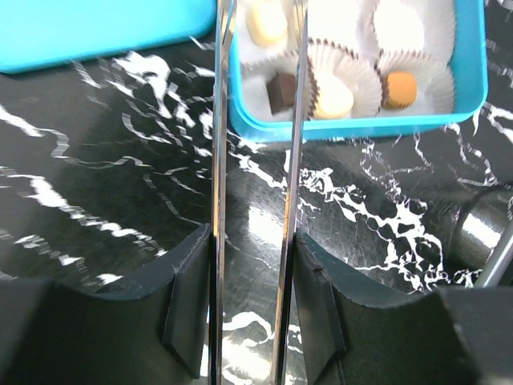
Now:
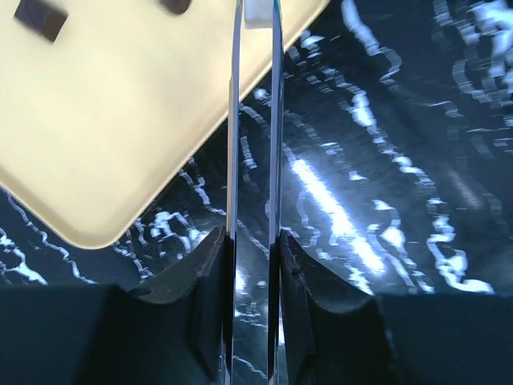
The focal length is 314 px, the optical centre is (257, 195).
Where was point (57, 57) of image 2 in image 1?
out of view
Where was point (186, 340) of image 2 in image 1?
on the gripper
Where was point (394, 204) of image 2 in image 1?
[121, 271]
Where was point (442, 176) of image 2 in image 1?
[157, 226]
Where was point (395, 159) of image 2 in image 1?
[102, 228]
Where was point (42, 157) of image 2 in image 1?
out of view
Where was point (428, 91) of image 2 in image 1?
[106, 153]
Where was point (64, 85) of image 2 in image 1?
out of view
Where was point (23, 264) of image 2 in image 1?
out of view
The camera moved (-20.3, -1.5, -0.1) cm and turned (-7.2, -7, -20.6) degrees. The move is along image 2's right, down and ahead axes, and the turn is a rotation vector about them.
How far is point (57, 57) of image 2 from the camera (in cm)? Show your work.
Same point in image 1: out of view, so can't triangulate
Estimated depth ≈ 24.9 cm
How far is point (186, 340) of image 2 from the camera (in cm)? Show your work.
Same point in image 1: it moves with the camera, so can't triangulate
Estimated depth ≈ 6.1 cm
